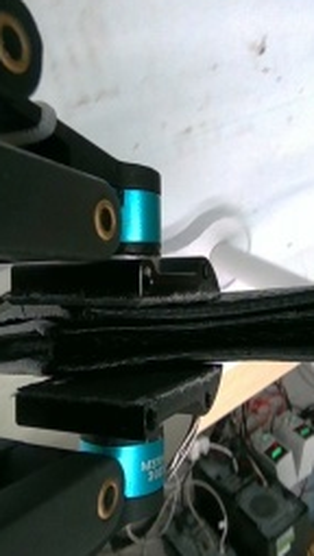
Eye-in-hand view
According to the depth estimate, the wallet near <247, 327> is 96mm from the camera.
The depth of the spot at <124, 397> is 85mm.
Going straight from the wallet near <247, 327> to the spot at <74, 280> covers 36mm.
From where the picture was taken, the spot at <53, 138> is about 74mm away.
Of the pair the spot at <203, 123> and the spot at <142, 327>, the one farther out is the spot at <203, 123>.
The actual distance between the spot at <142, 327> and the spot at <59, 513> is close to 43mm.
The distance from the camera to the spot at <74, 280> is 90mm.
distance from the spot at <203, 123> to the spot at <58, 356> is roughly 243mm
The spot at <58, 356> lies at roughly 101mm from the camera.
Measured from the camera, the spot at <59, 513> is 63mm away.
